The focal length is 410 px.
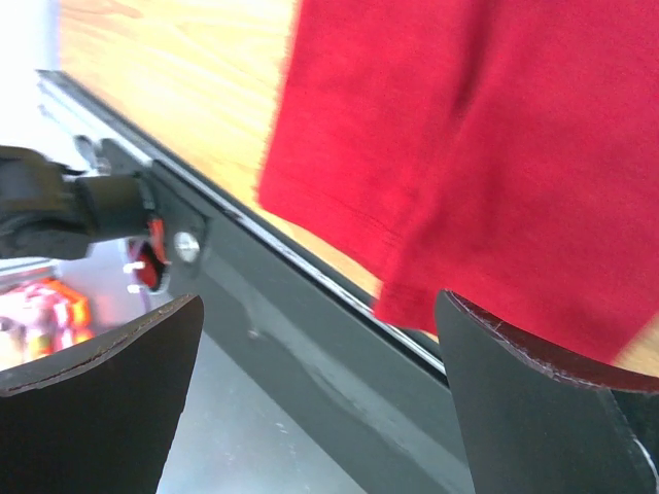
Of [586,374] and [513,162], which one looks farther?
[513,162]

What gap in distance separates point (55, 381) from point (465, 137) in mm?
188

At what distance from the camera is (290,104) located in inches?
10.70

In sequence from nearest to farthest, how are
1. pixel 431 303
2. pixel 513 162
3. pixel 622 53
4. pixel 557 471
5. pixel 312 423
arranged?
pixel 557 471 < pixel 622 53 < pixel 513 162 < pixel 431 303 < pixel 312 423

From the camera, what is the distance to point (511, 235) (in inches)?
7.87

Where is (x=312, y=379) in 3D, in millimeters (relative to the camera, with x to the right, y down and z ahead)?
(-15, 101, 319)

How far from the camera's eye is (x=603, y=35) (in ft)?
0.529

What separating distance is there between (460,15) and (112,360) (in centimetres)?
20.2

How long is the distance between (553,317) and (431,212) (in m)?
0.077

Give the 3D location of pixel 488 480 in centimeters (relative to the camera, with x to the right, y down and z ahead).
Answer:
(3.9, 5.7, 10.1)

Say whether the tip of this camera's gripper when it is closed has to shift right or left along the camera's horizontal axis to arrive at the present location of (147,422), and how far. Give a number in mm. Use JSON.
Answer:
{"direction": "left", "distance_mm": 43}

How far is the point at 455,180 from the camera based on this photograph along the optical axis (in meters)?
0.203

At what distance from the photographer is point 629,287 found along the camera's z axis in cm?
17.3

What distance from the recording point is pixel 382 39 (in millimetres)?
222

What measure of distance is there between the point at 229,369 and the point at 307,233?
0.181 meters

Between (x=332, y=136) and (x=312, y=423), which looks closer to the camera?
(x=332, y=136)

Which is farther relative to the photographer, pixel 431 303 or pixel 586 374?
pixel 431 303

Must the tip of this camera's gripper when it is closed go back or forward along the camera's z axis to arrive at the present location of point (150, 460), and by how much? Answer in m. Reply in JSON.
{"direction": "back", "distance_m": 0.042}

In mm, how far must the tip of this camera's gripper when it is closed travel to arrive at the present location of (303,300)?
162

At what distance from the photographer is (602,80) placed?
0.540ft

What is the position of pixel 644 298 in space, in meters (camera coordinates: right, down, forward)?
(0.132, 0.021, 0.170)

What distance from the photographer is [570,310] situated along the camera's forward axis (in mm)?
189

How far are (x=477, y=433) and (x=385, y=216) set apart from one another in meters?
0.147

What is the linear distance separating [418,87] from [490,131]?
4.6 centimetres

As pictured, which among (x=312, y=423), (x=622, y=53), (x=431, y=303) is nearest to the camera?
(x=622, y=53)

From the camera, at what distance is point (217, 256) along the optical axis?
1.197ft

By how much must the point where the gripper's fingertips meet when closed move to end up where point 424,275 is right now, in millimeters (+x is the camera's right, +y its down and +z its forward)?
(56, -5, 73)
